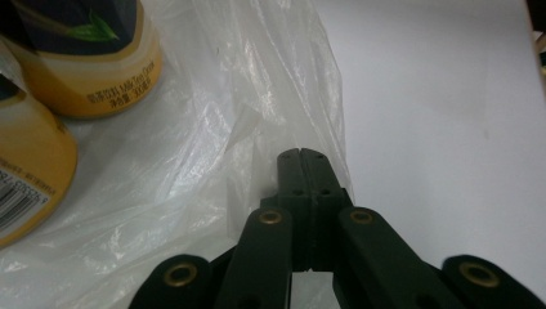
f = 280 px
What is the depth value of the surface at <410, 131>?

15.0 cm

Where in the image can you see the bag?

<193, 148>

